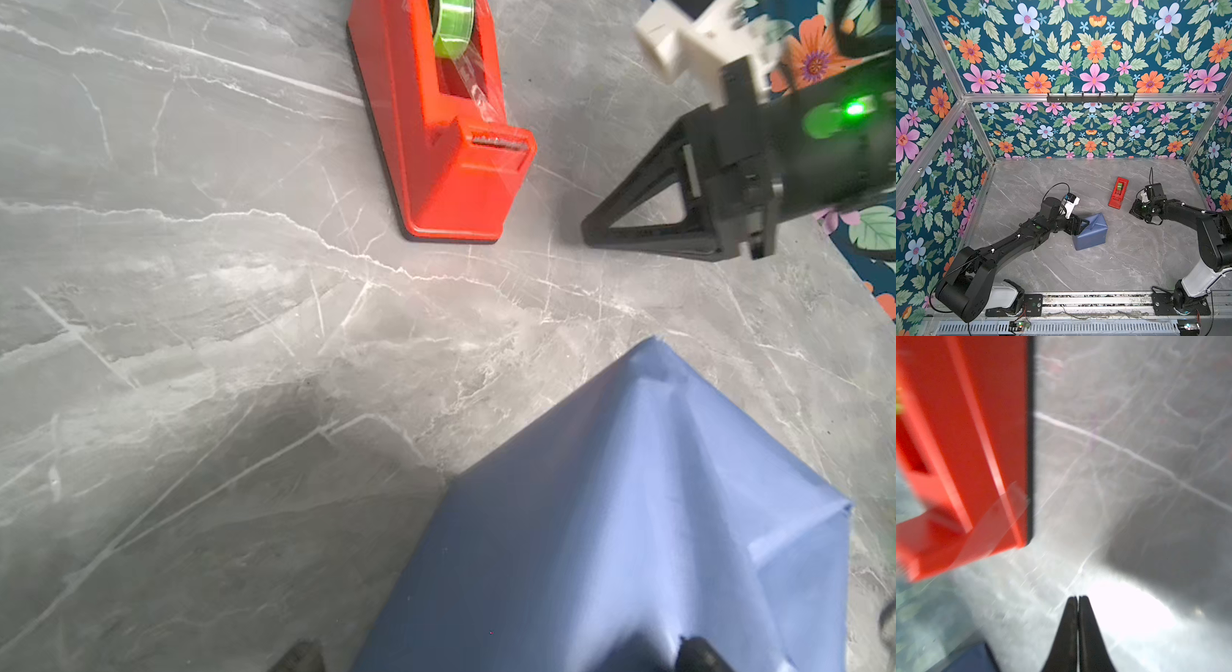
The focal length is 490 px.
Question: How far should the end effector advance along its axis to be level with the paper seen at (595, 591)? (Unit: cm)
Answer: 0.5 cm

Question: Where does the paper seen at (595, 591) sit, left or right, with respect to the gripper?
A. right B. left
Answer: A

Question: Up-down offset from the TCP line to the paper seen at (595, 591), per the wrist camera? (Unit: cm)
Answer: up 1.4 cm

